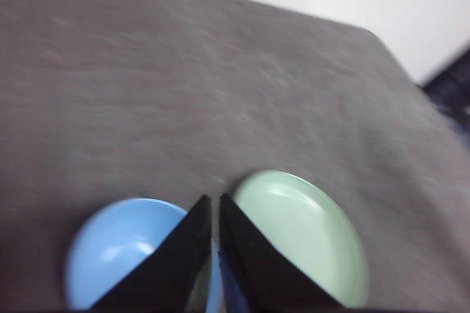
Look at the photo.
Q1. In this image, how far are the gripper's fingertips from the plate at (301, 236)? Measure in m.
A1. The fingertips are 0.418m from the plate at (301, 236).

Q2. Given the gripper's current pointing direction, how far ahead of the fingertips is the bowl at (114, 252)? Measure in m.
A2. Around 0.190m to go.

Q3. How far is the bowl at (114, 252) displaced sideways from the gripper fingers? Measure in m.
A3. Best guess: 0.099m left.

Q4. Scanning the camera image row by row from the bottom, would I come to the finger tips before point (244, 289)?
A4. No.

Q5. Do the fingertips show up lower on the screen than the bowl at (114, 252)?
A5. No.

